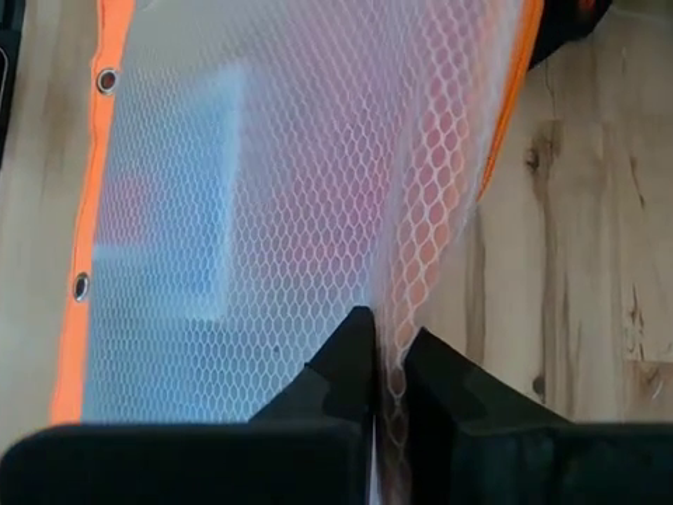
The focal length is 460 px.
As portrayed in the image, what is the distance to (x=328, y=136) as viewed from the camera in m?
0.156

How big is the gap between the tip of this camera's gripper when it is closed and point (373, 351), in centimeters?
2.7

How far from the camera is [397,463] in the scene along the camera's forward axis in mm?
82

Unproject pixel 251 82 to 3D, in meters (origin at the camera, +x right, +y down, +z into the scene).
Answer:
(-0.032, -0.065, 0.172)

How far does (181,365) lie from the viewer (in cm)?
16.5

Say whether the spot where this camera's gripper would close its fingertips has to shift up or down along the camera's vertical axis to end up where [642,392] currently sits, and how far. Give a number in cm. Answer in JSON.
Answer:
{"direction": "down", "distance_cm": 4.5}

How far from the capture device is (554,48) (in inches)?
9.08

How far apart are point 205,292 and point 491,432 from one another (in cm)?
13.4

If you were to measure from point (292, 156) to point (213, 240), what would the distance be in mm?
43

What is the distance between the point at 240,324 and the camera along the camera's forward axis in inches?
6.20

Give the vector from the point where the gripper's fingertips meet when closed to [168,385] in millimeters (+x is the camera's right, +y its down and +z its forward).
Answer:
(-72, 30, 56)

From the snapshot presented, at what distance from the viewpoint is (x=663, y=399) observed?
0.669 ft

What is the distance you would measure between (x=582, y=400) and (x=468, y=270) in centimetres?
7.8

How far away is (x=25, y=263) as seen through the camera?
23.4 cm

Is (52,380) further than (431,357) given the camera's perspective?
Yes

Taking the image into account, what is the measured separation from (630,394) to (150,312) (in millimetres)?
212

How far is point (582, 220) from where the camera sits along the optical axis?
0.218 m

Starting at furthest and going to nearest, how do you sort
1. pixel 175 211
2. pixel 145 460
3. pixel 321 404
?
pixel 175 211 > pixel 321 404 > pixel 145 460

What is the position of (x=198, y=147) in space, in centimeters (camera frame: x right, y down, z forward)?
(-5.4, -4.1, 18.0)

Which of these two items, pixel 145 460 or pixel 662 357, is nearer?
pixel 145 460

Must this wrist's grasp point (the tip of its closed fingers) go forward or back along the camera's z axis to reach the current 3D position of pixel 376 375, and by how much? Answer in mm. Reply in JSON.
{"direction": "back", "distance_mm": 30}

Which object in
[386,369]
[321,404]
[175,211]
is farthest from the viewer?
[175,211]

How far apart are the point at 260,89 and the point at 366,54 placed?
0.043m

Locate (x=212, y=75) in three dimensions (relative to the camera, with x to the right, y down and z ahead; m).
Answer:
(-0.049, -0.071, 0.181)

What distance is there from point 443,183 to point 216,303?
10.2 cm

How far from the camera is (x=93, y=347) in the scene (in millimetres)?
184
